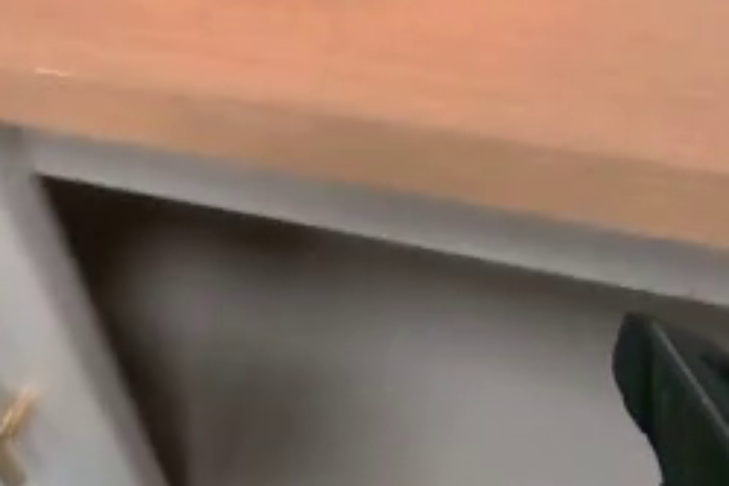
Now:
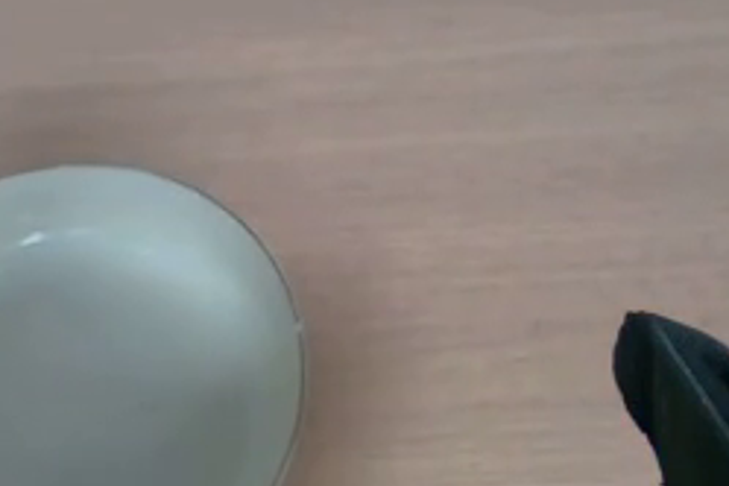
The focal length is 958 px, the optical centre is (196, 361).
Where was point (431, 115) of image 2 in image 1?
out of view
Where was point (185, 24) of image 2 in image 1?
out of view
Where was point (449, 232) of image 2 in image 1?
out of view
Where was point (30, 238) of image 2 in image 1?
out of view
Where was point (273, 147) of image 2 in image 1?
out of view
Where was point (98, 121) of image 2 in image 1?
out of view
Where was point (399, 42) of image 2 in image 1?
out of view
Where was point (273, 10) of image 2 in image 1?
out of view
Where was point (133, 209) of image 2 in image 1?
out of view
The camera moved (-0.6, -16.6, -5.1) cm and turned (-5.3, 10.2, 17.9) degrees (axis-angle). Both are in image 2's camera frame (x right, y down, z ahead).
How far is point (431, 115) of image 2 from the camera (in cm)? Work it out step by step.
In image 1: out of view, so can't triangulate
Depth ~ 30.5 cm
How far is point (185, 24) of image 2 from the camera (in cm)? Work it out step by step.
In image 1: out of view, so can't triangulate
Depth ~ 34.8 cm
